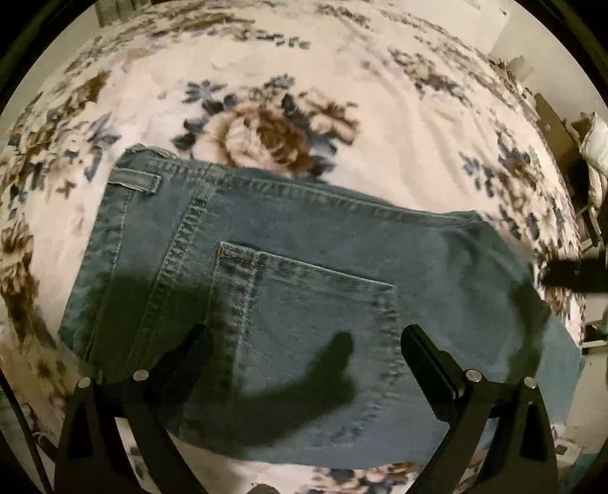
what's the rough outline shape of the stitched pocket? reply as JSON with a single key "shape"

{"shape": "rectangle"}

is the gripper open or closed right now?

Open, fingers apart

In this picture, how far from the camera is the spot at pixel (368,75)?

18.9 centimeters

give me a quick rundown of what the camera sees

A folded blue denim garment lies on a cream fabric printed with brown and dark blue flowers. Two black gripper fingers reach in from the bottom and cast shadows on the denim. Some clutter is visible in the background on the right.

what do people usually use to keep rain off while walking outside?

An umbrella

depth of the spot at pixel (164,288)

10.1 centimeters

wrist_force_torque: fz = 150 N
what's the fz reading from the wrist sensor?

The wrist sensor reads an fz of 150 N.

